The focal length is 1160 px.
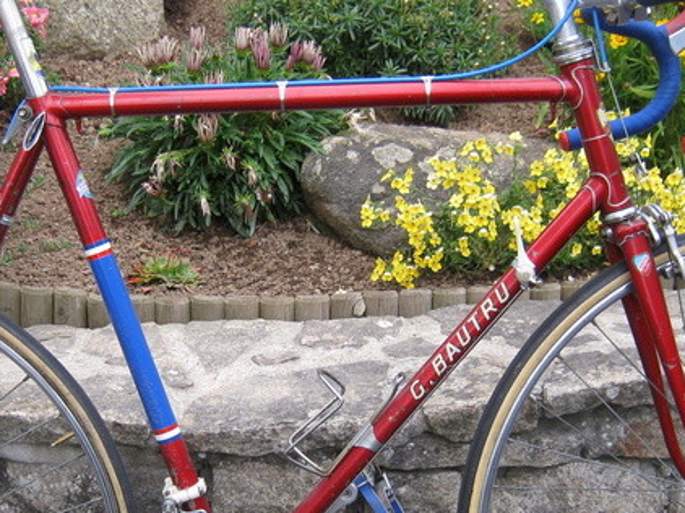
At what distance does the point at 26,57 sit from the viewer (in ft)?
6.95

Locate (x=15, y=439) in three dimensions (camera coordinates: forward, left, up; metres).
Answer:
(2.46, 0.71, -0.40)

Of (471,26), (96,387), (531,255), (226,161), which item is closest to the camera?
(531,255)

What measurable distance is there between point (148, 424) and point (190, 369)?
0.98ft

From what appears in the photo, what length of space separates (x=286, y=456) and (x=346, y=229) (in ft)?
3.45

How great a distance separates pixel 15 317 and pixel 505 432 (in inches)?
54.4

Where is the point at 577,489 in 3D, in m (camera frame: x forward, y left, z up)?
(2.64, -0.53, -0.53)

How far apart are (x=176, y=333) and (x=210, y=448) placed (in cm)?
46

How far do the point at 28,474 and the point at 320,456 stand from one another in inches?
25.8

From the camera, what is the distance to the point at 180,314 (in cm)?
288

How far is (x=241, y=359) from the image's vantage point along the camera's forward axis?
2693 mm

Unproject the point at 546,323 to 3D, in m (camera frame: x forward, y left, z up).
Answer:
(2.10, -0.36, -0.12)

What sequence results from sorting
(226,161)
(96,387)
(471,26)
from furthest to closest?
1. (471,26)
2. (226,161)
3. (96,387)

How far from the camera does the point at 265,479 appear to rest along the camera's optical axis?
2.50 m

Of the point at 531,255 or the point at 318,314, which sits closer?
the point at 531,255

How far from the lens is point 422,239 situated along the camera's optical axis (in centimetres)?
308

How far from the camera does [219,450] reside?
2.43m

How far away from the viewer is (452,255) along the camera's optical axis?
10.3 feet

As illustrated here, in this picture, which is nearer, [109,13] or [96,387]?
[96,387]

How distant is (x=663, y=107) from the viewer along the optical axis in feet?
7.02

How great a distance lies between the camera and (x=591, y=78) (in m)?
2.07

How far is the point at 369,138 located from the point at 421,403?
1362 mm

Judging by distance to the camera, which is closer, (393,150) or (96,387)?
(96,387)
